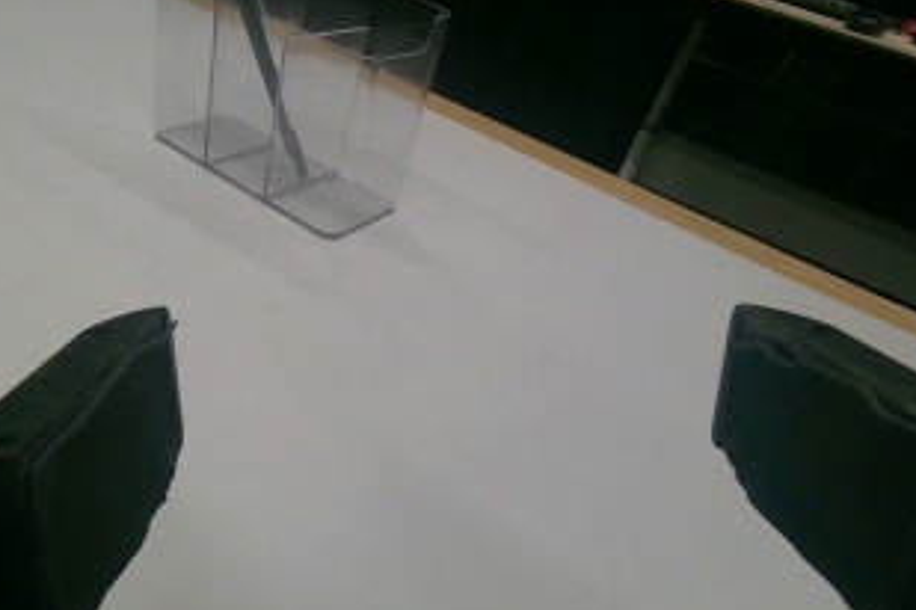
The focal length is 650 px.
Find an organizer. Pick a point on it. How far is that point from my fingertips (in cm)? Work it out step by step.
Where the fingertips would meet: pixel (441, 333), depth ~ 11.2 cm
Organizer: pixel (297, 48), depth ~ 26.3 cm
Forward = object depth - fingertip depth = 26.3 - 11.2 = 15.1 cm
Right of the fingertips ~ -4.7 cm
Down from the fingertips ~ -10.8 cm
Total distance = sqrt(forward**2 + right**2 + down**2) = sqrt(15.1**2 + (-4.7)**2 + (-10.8)**2) = 19.2 cm
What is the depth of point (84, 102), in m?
0.358
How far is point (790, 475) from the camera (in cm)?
7.8
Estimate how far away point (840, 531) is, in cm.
7.1
